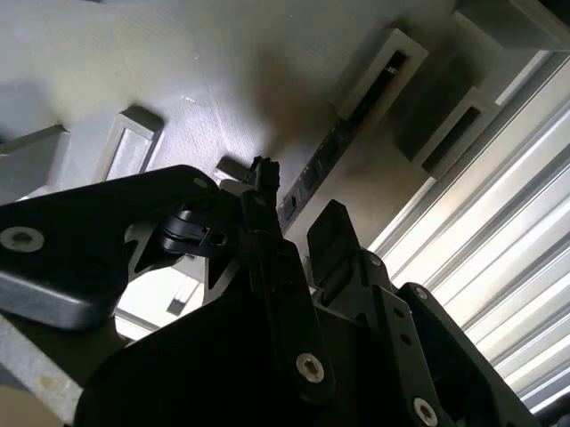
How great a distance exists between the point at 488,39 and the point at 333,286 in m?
0.116

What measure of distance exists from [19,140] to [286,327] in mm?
143

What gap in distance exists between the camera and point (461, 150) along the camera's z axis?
0.138 metres

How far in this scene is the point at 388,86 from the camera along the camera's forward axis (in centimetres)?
12.8

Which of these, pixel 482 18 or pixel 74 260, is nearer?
pixel 74 260

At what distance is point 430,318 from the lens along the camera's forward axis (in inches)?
3.93

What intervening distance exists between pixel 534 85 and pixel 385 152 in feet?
0.231

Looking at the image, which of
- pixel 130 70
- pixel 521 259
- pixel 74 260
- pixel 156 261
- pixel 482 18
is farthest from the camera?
pixel 521 259

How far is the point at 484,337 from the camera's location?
22.4 centimetres

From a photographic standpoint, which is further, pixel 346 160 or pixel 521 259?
pixel 521 259

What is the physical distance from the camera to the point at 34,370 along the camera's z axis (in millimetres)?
58

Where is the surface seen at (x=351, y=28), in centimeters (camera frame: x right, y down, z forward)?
(2.7, -7.3, 14.0)

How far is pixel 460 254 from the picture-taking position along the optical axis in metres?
0.196

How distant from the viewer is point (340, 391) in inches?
2.66

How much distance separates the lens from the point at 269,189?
130 millimetres

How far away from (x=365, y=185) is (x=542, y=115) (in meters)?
0.085

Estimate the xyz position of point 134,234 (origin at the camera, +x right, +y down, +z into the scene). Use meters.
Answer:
(-0.035, 0.005, 0.082)

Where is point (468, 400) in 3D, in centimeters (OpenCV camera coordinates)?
(4.2, 4.3, 8.0)

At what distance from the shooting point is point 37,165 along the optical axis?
16.0 centimetres

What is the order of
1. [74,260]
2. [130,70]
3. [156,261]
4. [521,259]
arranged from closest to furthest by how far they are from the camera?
[74,260] < [156,261] < [130,70] < [521,259]

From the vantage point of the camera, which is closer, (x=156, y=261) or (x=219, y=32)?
(x=156, y=261)

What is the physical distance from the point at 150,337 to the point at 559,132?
19.1 centimetres

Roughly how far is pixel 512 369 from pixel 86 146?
0.293m
